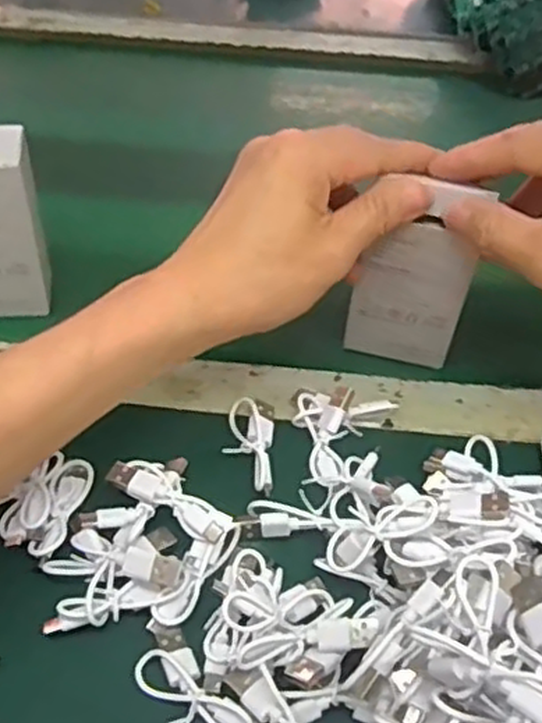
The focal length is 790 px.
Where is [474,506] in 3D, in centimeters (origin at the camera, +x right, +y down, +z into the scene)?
(8.9, 6.4, 34.2)

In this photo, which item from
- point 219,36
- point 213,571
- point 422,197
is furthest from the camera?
point 219,36

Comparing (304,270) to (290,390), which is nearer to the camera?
(304,270)

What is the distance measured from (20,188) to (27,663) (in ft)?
0.833

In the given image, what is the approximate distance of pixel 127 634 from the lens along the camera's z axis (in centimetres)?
33.2

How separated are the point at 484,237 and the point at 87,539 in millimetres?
235

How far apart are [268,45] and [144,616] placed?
1.931 feet

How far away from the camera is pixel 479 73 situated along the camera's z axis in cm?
75.0

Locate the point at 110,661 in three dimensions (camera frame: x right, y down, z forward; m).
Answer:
(-0.069, 0.129, 0.325)

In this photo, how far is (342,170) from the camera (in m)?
0.384

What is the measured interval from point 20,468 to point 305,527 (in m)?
0.135

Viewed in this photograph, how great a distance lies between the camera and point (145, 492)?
1.186 feet

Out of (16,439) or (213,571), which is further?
(213,571)

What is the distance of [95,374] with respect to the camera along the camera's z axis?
0.324 meters

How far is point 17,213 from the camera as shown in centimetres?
44.9

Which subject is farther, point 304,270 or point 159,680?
point 304,270

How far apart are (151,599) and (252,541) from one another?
2.26 inches

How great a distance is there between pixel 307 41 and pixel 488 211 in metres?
0.449

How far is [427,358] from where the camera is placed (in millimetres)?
477

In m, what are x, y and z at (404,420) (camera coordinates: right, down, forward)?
(0.074, 0.034, 0.437)

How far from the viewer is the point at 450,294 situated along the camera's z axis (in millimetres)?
440

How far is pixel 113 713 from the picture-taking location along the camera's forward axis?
1.022ft

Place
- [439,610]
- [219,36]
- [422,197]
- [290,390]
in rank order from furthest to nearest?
[219,36] → [290,390] → [422,197] → [439,610]
